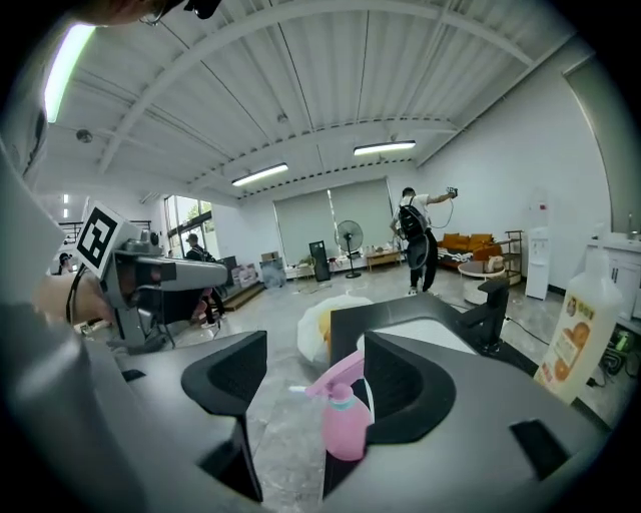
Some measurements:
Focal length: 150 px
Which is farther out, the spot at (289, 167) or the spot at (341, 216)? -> spot at (341, 216)
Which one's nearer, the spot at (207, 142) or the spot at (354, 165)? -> spot at (207, 142)
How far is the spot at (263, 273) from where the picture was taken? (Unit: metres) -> 4.08
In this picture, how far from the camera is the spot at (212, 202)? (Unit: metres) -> 3.23
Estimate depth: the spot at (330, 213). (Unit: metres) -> 4.16
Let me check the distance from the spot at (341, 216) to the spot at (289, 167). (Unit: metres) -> 1.88
